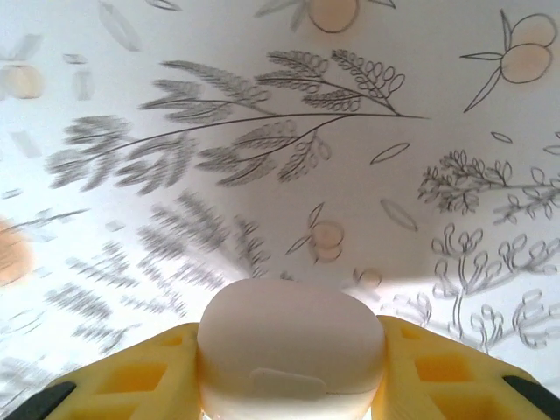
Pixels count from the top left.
how far the spot at (495, 288) from the white case located at (289, 336)
7.2 cm
How far from the spot at (520, 400) is the spot at (141, 24)?
11.5 cm
I want to know how far the spot at (495, 288) is from the camera.
10.3 cm
How far is the white case located at (289, 336) from where the picture was taken?
7.1 cm
Tell me if the spot at (374, 45) is beyond 10 cm from the camera. True or false?
False
Which is closer to the camera if you compare the spot at (520, 400) and the spot at (191, 216)?
The spot at (520, 400)
At what distance from the camera does the spot at (141, 24) appear?
8.8 cm
i need the depth for the spot at (106, 386)
6.2 cm
